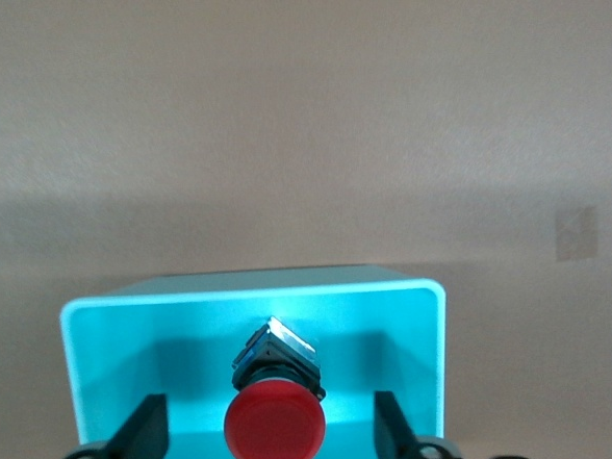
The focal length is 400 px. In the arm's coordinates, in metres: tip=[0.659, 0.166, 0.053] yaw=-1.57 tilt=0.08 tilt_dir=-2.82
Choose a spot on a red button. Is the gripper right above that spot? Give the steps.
Red button: at (274, 427)
Where the gripper would land: (272, 406)
Gap right in the picture ≈ 0.001 m
Gap up in the picture ≈ 0.003 m
Picture right, in the arm's axes = (cos(yaw), sin(yaw)) = (cos(-1.57), sin(-1.57)) = (0.001, -1.000)
Picture up, in the arm's axes = (-sin(yaw), cos(yaw)) = (1.000, 0.001)
Move = gap right × picture right + gap up × picture up = 0.001 × (0.001, -1.000) + 0.003 × (1.000, 0.001) = (0.003, -0.001) m
Target = tip + move = (0.659, 0.166) + (0.003, -0.001) = (0.662, 0.165) m
Distance to move = √(0.003² + (-0.001)²) = 0.003 m
Lined up (within 0.02 m)? 0.003 < 0.02, so yes
